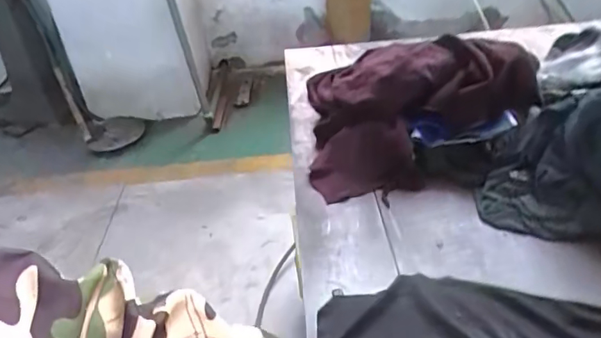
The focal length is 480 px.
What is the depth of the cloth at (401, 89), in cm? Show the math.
Edges: (312, 131), (537, 92)
Physical span ≈ 33.8 cm
Span in the image = √((537 - 312)² + (131 - 92)²) = 228 px
Distance = focal length × physical span / span in the image = 480 × 33.8 / 228 = 71.2 cm
